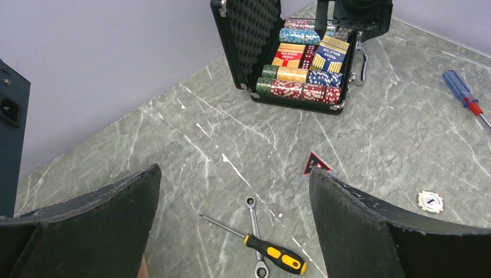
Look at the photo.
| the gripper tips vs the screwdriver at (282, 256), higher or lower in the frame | Higher. |
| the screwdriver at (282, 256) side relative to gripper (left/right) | Right. |
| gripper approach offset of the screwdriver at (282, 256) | 23mm. |
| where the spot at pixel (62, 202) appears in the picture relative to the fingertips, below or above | Below. |
